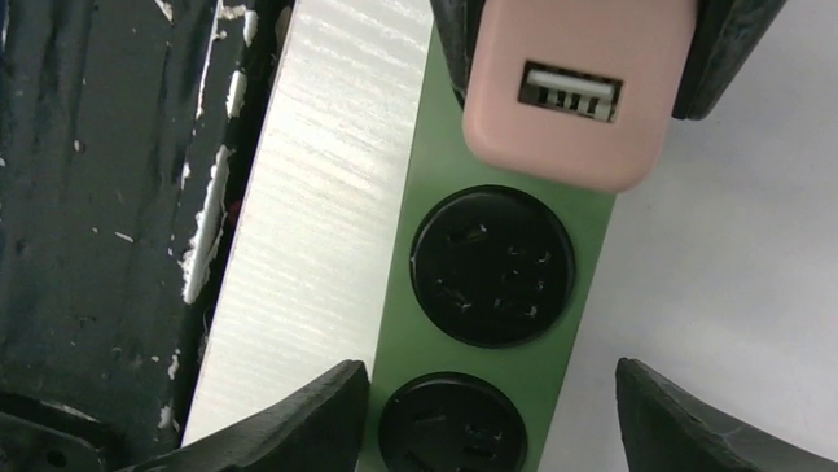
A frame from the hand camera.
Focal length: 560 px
Does the black round socket located at (491, 256) measure over 9 centimetres across? No.
For moving the green power strip located at (419, 350) to the black round socket located at (491, 256), state the direction in the image: up or down. up
